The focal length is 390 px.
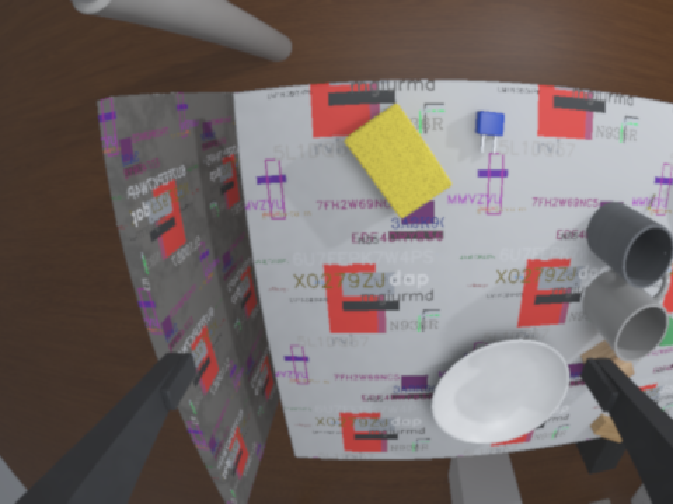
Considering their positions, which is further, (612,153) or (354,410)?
(354,410)

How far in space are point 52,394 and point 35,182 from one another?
1445mm

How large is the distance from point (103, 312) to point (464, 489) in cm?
181.7

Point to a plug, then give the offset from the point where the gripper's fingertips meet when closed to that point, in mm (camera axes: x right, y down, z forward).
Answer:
(490,126), offset (134, -153, 254)

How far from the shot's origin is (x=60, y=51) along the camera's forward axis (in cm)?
114.7

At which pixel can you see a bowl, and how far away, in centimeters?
(501, 391), 47.7 centimeters

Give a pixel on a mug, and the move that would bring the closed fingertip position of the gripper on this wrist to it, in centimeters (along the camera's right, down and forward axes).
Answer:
(617, 237), offset (27.0, -4.5, 23.1)

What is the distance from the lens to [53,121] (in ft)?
4.142

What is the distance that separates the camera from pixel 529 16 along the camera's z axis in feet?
3.130

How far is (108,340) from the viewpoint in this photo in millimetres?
1658

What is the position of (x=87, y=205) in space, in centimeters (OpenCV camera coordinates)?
(-104.7, -19.4, 138.8)

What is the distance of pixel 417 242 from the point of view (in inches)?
16.31

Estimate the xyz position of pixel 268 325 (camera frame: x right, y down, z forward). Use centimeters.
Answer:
(-8.6, 9.3, 47.8)

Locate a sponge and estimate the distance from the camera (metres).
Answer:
(398, 160), 0.350 metres

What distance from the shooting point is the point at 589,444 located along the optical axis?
1.251 meters

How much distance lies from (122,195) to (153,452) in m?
2.324

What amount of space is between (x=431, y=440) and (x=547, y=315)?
0.262 m

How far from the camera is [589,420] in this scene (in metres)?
0.494

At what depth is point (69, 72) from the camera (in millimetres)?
1179

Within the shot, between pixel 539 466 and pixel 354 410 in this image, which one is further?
pixel 539 466

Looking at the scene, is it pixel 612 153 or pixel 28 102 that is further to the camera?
pixel 28 102
